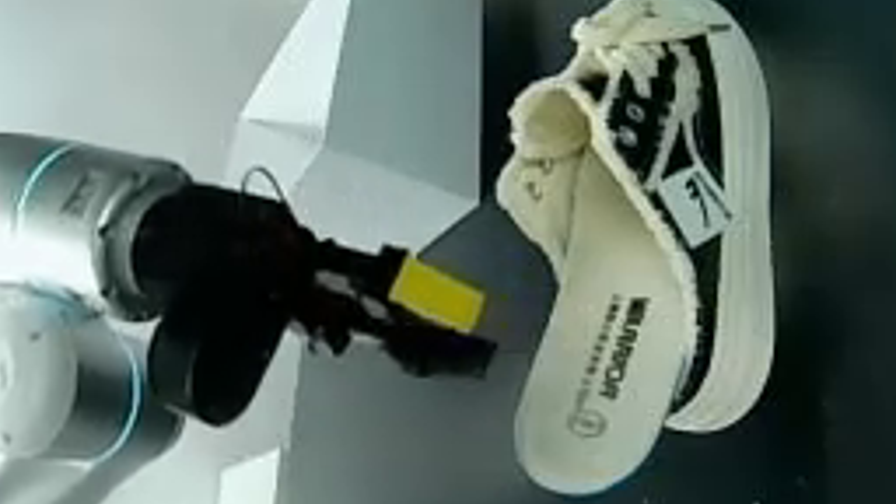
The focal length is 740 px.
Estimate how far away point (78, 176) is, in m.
0.38
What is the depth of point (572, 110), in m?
0.33
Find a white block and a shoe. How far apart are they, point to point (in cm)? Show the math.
White block: at (379, 61), depth ≈ 59.3 cm
Shoe: at (649, 236), depth ≈ 32.5 cm
Offset in the image plane ≈ 23.1 cm
Depth offset = 59.3 - 32.5 = 26.8 cm
Total distance = sqrt(offset in the image plane^2 + depth offset^2) = sqrt(23.1^2 + 26.8^2) = 35.4 cm
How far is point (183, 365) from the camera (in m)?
0.34
